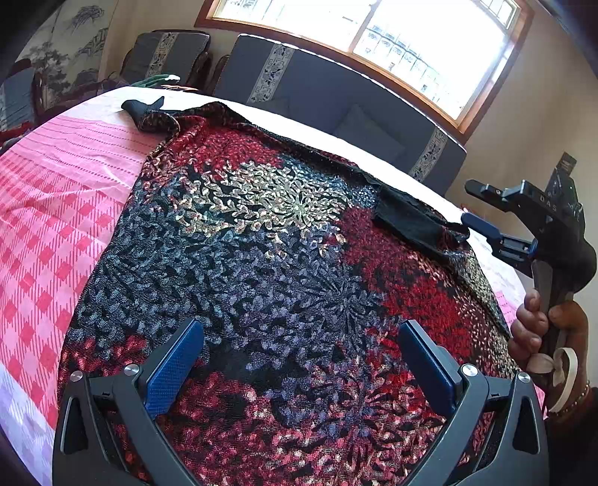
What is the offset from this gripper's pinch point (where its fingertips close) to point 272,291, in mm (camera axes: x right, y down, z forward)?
(-18, -10, 21)

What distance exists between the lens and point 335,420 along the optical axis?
0.10m

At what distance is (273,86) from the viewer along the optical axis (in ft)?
3.20

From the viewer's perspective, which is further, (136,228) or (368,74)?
(368,74)

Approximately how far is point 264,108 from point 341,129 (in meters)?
0.42

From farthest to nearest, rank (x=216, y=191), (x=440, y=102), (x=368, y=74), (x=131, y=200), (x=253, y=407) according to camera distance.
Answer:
(x=440, y=102)
(x=368, y=74)
(x=216, y=191)
(x=131, y=200)
(x=253, y=407)

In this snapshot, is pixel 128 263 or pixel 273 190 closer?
pixel 128 263

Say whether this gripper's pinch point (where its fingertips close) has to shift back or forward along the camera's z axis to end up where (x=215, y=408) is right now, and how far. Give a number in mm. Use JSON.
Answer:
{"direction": "back", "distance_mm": 41}

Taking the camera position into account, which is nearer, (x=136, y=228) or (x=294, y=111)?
(x=136, y=228)

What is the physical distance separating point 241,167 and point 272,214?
82mm

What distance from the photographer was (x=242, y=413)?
9.2cm

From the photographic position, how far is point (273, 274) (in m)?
0.16

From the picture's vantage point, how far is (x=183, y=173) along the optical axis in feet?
0.58

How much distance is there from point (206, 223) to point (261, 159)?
14.3cm

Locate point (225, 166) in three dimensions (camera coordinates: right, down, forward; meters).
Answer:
(-0.079, -0.093, 0.226)

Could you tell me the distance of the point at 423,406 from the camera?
0.13 meters

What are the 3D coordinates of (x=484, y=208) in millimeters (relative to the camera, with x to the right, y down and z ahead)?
(1529, -373, 1419)

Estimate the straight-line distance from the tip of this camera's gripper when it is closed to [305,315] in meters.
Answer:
0.02

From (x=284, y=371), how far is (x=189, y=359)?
0.177 feet

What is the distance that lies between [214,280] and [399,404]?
153 millimetres

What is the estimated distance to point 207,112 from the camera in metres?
0.27

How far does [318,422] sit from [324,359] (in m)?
0.04

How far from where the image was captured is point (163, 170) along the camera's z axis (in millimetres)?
180

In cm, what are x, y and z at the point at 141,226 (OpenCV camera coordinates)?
(-10.4, -1.7, 12.5)

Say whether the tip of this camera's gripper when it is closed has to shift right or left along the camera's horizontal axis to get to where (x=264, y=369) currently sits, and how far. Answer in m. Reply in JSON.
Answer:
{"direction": "left", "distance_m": 0.019}

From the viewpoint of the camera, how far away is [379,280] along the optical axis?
20.3cm

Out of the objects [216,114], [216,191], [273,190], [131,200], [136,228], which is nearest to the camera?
[136,228]
